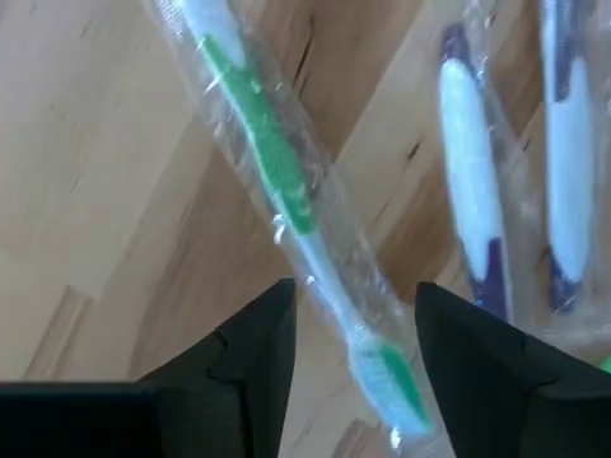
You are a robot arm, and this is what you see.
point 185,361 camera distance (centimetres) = 6
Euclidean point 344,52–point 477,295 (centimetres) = 8
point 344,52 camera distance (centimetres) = 11
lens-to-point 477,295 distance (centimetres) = 11
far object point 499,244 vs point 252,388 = point 499,244
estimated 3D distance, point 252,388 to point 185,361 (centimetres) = 1
